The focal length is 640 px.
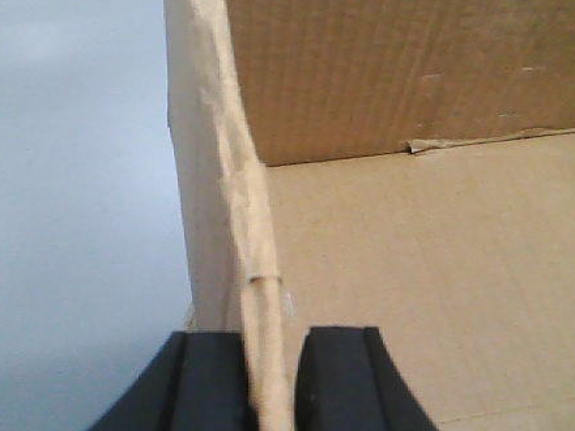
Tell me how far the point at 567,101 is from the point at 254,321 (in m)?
0.324

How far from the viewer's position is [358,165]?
36.2cm

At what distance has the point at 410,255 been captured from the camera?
332 mm

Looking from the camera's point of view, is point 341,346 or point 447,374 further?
point 447,374

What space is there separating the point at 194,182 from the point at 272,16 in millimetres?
156

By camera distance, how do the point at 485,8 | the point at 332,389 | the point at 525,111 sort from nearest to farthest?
the point at 332,389, the point at 485,8, the point at 525,111

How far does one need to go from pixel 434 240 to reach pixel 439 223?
0.038 feet

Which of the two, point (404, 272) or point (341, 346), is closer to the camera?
point (341, 346)

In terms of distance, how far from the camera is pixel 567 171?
371 mm

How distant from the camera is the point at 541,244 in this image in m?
0.343

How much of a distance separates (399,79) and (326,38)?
1.91 inches

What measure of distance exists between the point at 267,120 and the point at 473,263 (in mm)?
127

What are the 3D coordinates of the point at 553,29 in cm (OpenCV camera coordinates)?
(12.6, -8.9, 31.1)

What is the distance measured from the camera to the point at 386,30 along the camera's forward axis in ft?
0.959

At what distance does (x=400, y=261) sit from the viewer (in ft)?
1.080

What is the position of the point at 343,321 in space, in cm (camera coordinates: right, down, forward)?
(2.6, 5.0, 30.6)

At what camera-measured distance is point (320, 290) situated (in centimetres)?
31.6

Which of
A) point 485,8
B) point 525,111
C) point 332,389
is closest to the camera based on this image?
point 332,389

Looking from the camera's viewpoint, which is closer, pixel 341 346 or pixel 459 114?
pixel 341 346

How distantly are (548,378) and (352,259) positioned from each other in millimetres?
102

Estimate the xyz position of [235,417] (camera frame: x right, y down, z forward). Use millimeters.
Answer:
(-7, 26, 84)

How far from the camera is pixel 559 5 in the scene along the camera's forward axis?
0.981 ft

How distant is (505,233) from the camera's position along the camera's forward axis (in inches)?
13.58
